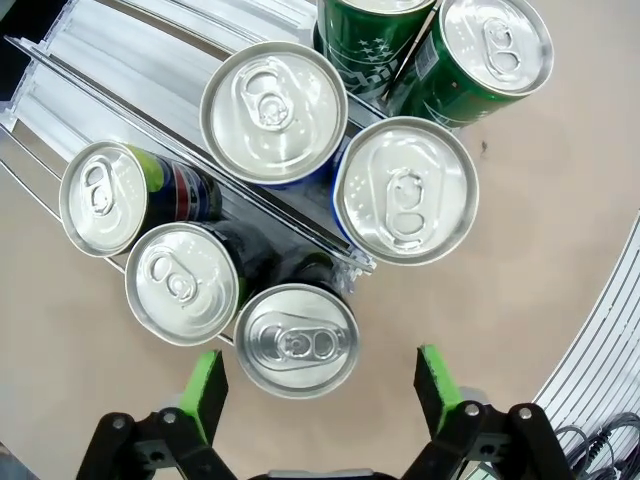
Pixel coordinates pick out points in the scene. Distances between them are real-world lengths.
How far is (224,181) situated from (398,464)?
295 millimetres

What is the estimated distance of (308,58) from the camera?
11.6cm

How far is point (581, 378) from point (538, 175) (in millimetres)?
383

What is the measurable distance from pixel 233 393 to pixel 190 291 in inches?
6.98

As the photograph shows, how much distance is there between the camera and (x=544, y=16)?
24.1 centimetres

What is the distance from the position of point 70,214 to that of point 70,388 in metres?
0.259

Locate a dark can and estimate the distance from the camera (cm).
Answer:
(296, 339), 14.3 cm

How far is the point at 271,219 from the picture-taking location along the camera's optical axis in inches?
10.19

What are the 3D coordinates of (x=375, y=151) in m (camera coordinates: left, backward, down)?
(-0.018, -0.118, -0.031)

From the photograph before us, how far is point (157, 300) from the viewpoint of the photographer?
0.144 meters

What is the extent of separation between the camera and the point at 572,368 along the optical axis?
0.422 m

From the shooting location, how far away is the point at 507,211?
0.864 ft

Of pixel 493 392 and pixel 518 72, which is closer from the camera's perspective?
pixel 518 72

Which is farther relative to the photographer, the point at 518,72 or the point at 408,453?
the point at 408,453

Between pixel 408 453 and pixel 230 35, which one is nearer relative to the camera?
pixel 230 35

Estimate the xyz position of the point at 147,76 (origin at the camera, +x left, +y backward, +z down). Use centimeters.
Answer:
(14.1, -24.6, -13.4)

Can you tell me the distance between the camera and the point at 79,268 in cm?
27.0

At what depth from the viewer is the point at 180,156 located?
25.5cm
